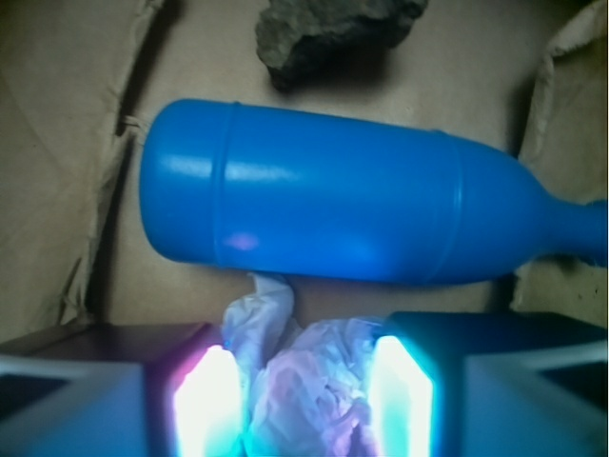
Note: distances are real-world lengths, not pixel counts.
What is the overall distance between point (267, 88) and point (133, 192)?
44mm

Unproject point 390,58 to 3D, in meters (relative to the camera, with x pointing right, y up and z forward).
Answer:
(0.027, 0.047, 0.081)

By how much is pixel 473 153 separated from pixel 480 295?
44 millimetres

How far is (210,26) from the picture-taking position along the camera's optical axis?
0.079 meters

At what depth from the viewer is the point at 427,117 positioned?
82 millimetres

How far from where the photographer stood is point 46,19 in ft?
0.252

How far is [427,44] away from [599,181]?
62mm

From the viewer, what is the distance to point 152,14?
72 millimetres

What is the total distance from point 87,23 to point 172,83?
0.030 metres

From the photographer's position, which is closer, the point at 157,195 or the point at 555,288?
the point at 157,195

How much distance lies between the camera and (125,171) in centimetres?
7.8

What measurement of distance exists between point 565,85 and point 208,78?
0.093 metres

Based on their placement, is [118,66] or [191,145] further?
[118,66]

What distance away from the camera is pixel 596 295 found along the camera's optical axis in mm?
82

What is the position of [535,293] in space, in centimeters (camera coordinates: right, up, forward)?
(6.6, -1.6, 8.0)

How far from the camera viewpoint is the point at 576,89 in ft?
0.246

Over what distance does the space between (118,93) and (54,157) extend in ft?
0.079

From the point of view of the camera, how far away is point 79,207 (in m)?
0.077

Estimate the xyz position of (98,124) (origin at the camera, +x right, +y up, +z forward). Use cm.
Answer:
(-4.9, 2.8, 7.7)

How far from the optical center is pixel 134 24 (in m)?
0.072
